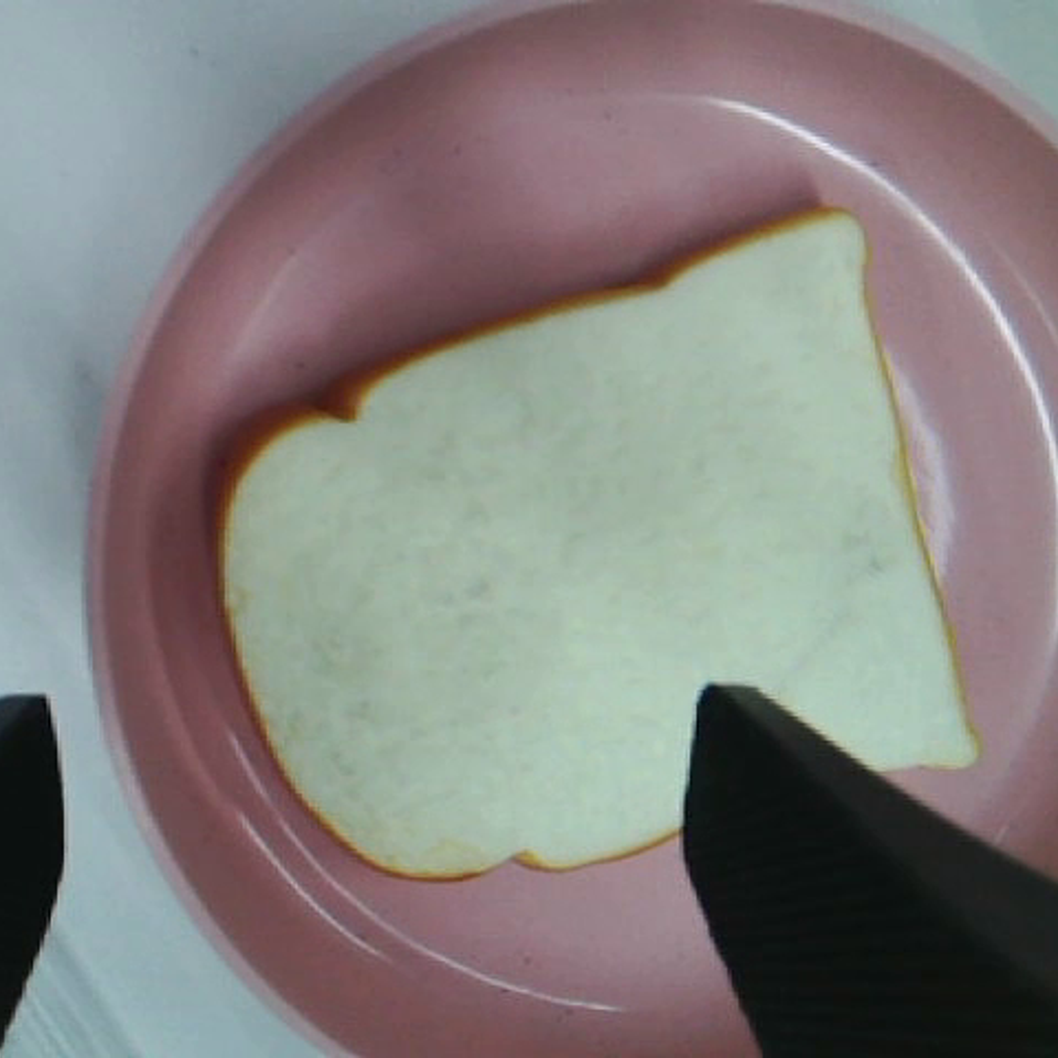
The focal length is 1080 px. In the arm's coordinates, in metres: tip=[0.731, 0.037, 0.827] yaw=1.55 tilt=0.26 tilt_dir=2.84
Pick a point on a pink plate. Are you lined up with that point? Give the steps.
Pink plate: at (538, 153)
Where the gripper would land: (331, 608)
Error right in the picture ≈ 0.038 m
Error up in the picture ≈ 0.083 m
Picture right, in the arm's axes = (cos(yaw), sin(yaw)) = (cos(1.55), sin(1.55)) = (0.021, 1.000)
Picture up, in the arm's axes = (-sin(yaw), cos(yaw)) = (-1.000, 0.021)
Move = error right × picture right + error up × picture up = 0.038 × (0.021, 1.000) + 0.083 × (-1.000, 0.021) = (-0.082, 0.040) m
Goal = tip + move = (0.731, 0.037) + (-0.082, 0.040) = (0.649, 0.077) m
Length of the move = √((-0.082)² + 0.040²) = 0.091 m
Lined up (within 0.02 m)? 0.091 ≥ 0.02, so no
